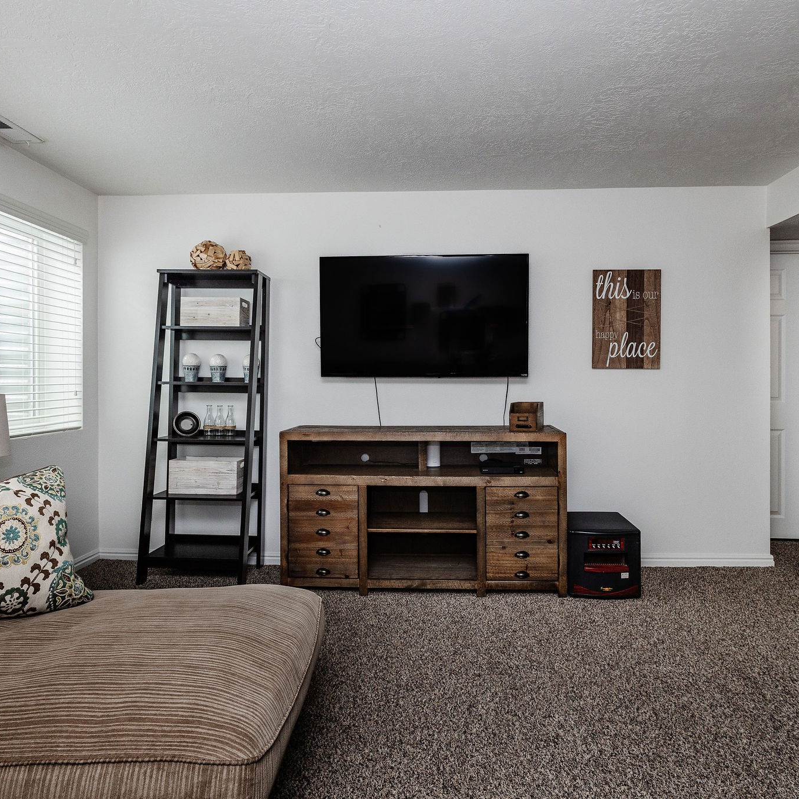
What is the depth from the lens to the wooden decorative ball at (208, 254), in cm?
323.2
